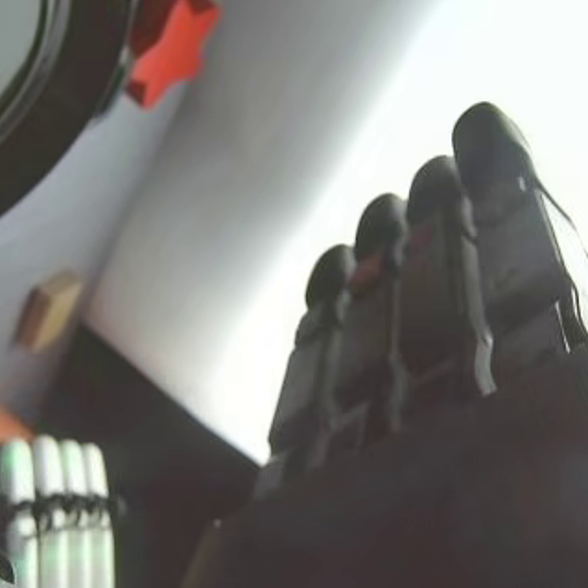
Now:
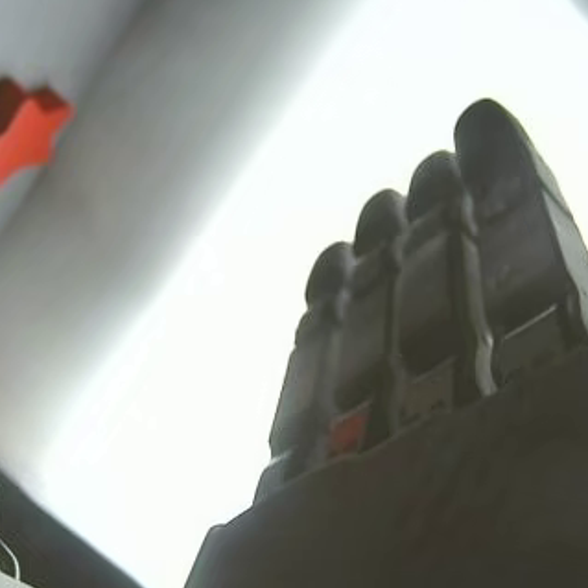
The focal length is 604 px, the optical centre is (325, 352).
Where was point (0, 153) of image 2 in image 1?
[155, 67]
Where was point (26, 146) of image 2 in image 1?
[177, 58]
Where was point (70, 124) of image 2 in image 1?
[217, 27]
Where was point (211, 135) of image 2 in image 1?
[365, 22]
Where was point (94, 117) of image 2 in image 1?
[238, 19]
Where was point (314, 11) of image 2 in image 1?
out of view
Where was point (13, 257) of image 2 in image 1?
[165, 183]
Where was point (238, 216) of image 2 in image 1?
[397, 114]
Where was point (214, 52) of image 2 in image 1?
out of view
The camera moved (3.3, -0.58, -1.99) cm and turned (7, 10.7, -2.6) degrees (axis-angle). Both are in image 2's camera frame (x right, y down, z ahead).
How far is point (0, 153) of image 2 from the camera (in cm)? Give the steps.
Match in image 1: (155, 67)
Lens distortion: small
Corrected for the turn = (155, 67) rotated by (-7, -10.7, 2.6) degrees = (50, 127)
Parallax in x = 50 - 0 = 50 px
Pixels from centre = 50 - 325 = -275 px
Depth = (focal length * move right - pixels from centre * move ahead) / parallax = (604 * 3.3 - (-275) * (-1.99)) / 50 = (1993.2 - 547.25) / 50 = 1445.95 / 50 = 28.9 cm
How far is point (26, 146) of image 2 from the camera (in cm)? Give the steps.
Match in image 1: (177, 58)
Lens distortion: small
Corrected for the turn = (177, 58) rotated by (-7, -10.7, 2.6) degrees = (74, 121)
Parallax in x = 74 - 26 = 48 px
Pixels from centre = 74 - 325 = -251 px
Depth = (focal length * move right - pixels from centre * move ahead) / parallax = (604 * 3.3 - (-251) * (-1.99)) / 48 = (1993.2 - 499.49) / 48 = 1493.71 / 48 = 31.1 cm
